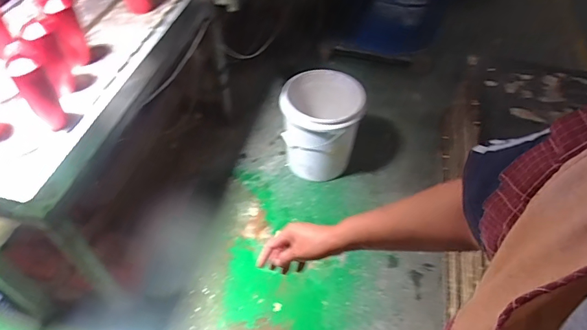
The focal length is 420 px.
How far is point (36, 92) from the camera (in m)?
0.895
